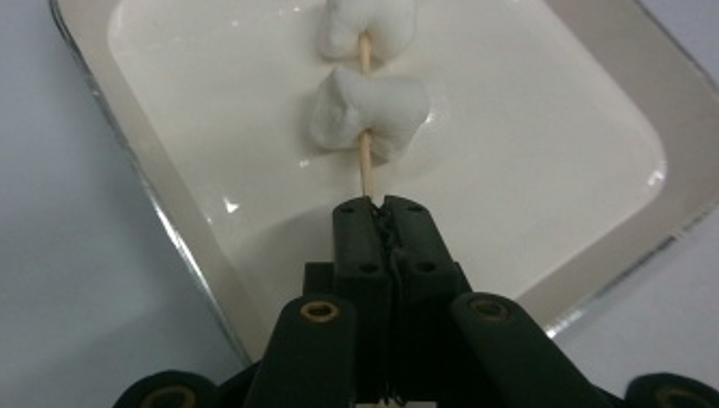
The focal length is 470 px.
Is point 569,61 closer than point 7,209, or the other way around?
point 7,209

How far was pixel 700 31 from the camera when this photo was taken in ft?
0.583

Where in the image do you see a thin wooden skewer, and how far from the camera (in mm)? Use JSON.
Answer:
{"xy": [365, 162], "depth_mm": 125}

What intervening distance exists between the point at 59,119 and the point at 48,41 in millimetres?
26

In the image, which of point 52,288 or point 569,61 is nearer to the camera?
point 52,288

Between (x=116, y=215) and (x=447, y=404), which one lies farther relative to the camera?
(x=116, y=215)

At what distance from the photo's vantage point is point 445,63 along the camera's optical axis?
14.9 centimetres

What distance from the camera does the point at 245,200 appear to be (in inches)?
4.76

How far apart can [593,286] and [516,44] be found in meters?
0.081

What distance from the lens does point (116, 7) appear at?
134mm

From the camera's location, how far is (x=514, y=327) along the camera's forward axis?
0.219ft

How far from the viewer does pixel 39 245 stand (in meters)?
0.109

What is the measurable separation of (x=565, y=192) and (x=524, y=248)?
2.3 centimetres

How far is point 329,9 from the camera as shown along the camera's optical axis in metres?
0.136

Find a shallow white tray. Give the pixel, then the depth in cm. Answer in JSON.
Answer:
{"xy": [565, 102], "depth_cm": 15.1}

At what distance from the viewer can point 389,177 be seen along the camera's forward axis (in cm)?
13.1

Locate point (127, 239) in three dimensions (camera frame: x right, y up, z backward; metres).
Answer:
(-0.058, -0.009, -0.113)

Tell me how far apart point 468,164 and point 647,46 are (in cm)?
6.7

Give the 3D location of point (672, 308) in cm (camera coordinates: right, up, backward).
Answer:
(8.7, -2.9, -13.3)
